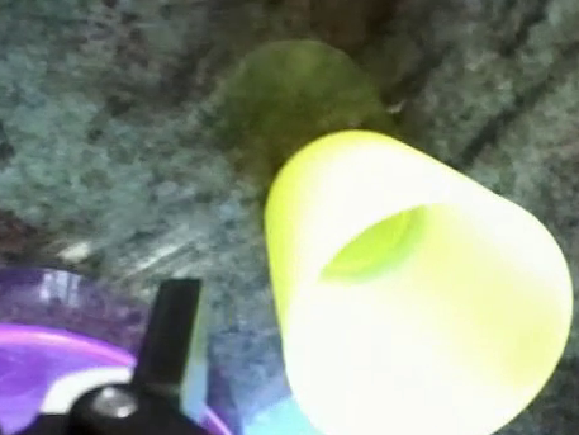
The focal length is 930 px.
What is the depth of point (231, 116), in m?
0.292
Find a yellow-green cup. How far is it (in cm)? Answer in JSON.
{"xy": [417, 303], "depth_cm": 29.9}
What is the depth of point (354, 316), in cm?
30.4
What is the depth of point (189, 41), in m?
0.280
